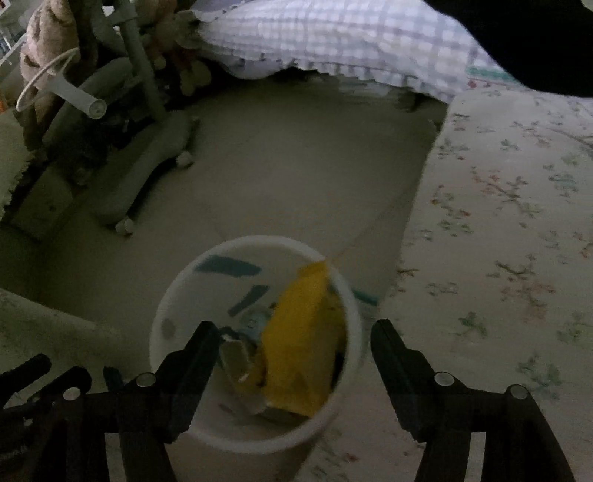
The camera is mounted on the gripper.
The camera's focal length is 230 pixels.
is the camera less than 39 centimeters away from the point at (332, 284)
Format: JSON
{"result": true}
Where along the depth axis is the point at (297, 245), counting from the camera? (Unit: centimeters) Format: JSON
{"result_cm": 22.2}
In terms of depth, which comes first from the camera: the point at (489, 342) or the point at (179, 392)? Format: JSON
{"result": "point at (179, 392)"}
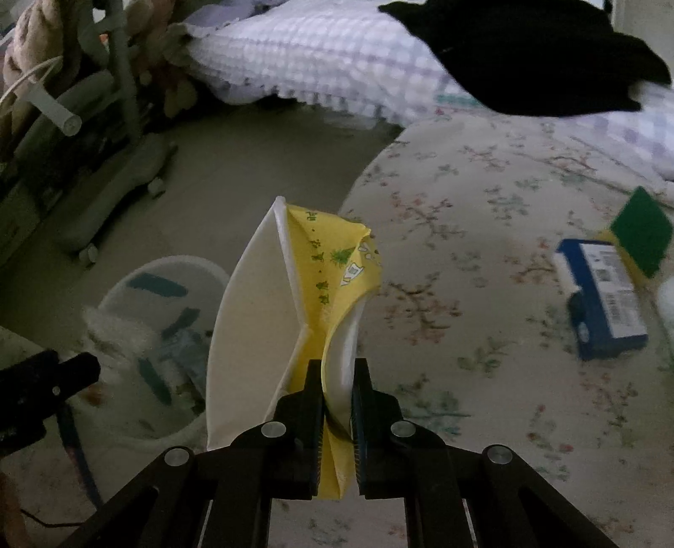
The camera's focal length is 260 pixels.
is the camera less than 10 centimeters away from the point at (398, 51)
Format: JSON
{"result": false}
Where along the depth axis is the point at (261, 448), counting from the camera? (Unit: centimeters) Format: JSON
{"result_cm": 6.6}
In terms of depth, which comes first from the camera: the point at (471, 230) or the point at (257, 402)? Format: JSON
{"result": "point at (257, 402)"}
